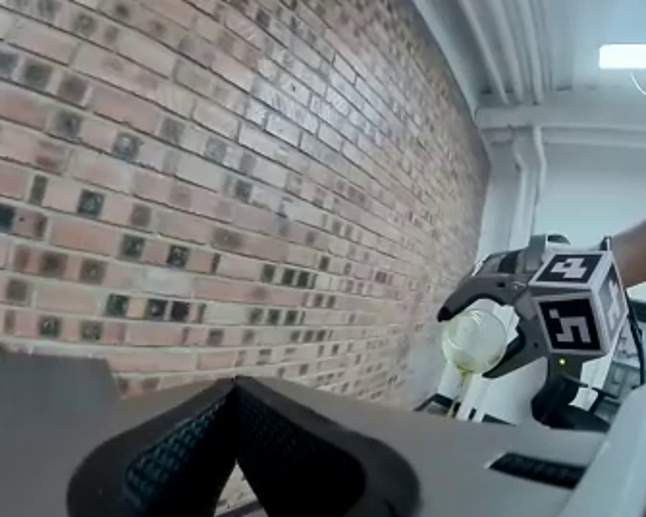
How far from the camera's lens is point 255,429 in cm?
9.0

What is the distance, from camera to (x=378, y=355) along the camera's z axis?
1.46 m

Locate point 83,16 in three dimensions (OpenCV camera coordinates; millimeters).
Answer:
(-383, -420, 284)

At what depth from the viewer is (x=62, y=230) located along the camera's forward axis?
1.179 ft

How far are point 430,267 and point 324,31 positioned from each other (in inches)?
55.46

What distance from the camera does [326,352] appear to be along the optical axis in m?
1.07

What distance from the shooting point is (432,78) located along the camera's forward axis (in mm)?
1410

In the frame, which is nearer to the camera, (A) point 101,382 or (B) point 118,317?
(A) point 101,382

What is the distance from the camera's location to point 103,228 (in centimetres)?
41.5

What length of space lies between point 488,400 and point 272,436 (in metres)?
3.22

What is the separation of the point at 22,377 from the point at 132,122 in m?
0.48

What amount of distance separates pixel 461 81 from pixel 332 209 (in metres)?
1.69

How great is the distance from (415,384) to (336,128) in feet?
6.65

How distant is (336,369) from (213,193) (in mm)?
875

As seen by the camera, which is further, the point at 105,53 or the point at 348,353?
the point at 348,353

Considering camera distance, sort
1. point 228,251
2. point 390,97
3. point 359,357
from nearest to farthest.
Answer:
point 228,251, point 390,97, point 359,357

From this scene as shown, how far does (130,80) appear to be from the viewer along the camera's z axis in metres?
0.38

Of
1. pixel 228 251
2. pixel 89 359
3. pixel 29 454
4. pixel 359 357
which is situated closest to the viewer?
pixel 29 454

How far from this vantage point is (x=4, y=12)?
179mm

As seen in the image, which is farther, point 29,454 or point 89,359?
point 89,359

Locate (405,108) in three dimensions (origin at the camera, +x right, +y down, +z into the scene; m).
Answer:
(0.386, -0.634, 1.199)

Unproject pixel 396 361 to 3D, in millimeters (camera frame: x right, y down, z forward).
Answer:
(432, 590, 1697)

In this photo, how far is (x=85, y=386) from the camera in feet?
1.18
